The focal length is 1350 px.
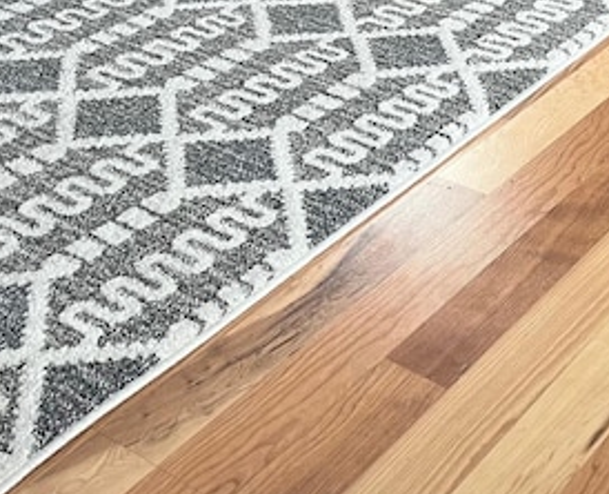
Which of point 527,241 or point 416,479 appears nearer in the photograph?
point 416,479

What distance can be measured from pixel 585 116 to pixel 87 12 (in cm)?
84

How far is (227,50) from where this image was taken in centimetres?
200

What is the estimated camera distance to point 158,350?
141 cm

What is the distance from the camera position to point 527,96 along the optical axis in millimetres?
1837

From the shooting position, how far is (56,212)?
1.65 m

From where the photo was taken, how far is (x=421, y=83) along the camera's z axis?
1.87 meters

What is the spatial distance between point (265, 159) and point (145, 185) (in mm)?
155

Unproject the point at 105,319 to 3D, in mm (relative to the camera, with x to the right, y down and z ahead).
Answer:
(-209, 75, 1460)

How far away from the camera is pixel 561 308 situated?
1.44m

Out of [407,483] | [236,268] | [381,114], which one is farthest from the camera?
[381,114]

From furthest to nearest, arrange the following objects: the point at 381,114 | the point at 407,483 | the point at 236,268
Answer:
the point at 381,114 > the point at 236,268 > the point at 407,483

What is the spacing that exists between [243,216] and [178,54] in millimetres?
475

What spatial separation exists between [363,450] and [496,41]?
2.88 feet

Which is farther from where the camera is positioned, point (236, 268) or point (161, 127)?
point (161, 127)

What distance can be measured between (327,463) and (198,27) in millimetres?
983

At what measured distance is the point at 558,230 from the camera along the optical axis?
1.56 m

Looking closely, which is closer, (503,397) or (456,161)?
(503,397)

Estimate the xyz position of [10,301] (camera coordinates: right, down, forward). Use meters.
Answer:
(-0.32, 0.06, 1.50)

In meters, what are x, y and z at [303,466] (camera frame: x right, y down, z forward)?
(0.00, 0.20, 1.28)

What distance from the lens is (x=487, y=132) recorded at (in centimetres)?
177

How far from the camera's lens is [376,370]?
1.38 metres

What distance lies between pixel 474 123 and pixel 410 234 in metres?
0.27
